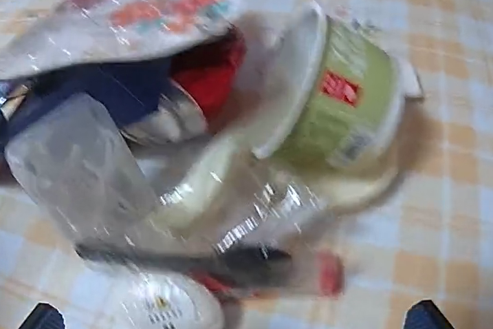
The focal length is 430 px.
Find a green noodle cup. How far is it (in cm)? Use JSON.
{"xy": [333, 107], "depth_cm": 18.7}
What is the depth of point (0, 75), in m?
0.20
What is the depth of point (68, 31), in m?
0.21
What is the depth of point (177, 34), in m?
0.19
